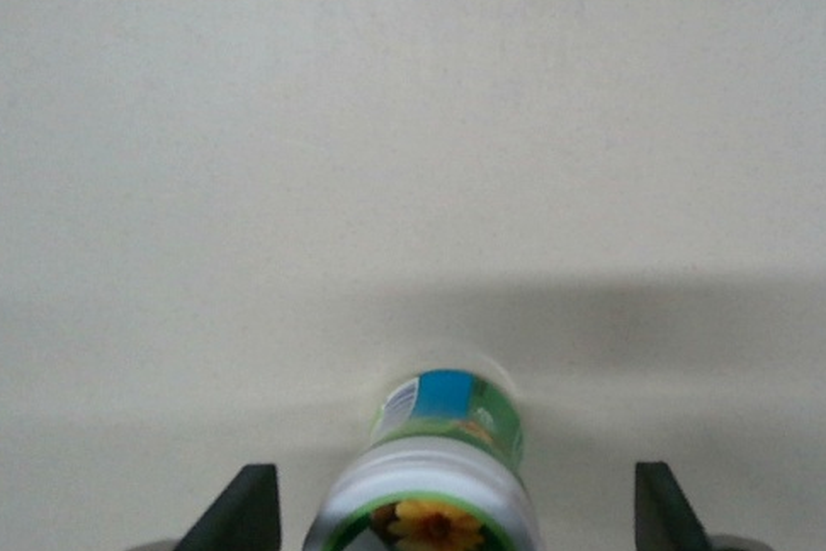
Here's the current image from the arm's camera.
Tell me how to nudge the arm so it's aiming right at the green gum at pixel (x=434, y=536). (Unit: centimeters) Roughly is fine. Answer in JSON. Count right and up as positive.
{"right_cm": -1, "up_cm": -1}
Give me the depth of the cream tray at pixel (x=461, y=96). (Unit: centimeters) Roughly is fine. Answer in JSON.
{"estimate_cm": 22}
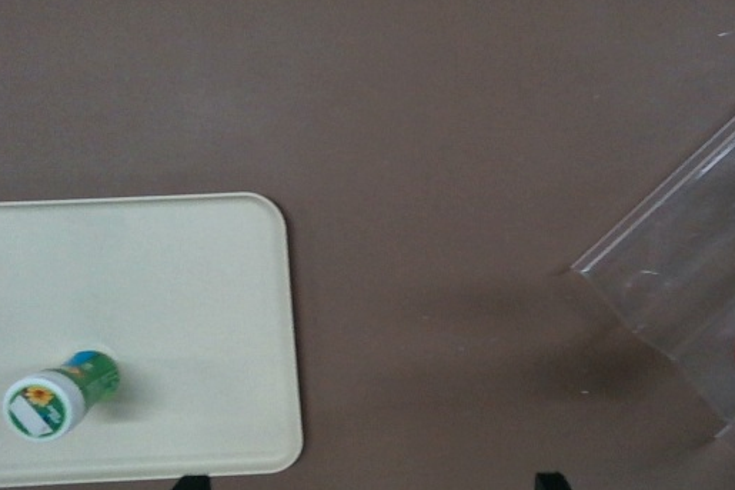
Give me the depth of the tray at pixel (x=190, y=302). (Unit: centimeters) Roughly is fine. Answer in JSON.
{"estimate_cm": 51}
